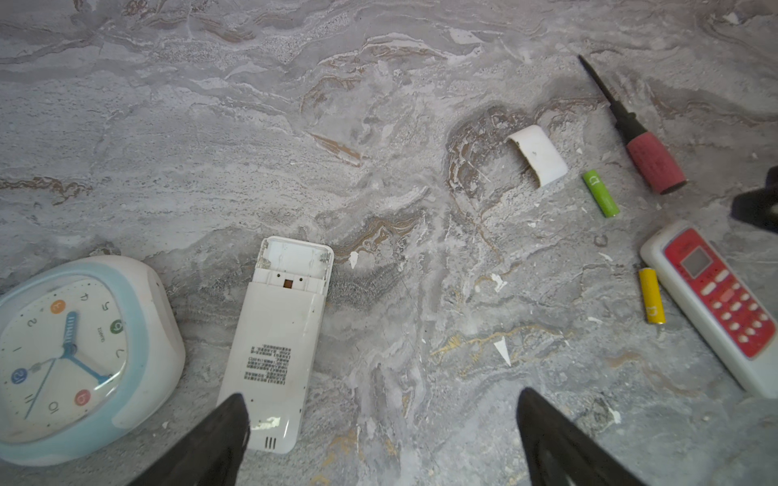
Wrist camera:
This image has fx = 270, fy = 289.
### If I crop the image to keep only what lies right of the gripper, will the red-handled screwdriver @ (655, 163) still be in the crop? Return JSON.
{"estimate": "yes"}

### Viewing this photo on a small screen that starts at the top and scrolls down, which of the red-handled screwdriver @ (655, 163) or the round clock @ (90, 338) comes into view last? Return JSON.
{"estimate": "the round clock"}

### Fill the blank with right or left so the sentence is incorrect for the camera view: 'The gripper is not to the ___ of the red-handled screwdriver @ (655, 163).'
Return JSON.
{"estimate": "left"}

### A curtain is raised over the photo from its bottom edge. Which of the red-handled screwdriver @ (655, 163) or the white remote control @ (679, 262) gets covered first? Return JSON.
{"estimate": "the white remote control"}

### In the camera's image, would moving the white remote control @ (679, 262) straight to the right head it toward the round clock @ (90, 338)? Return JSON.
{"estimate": "no"}

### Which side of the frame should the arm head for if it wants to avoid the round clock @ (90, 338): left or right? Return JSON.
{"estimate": "right"}

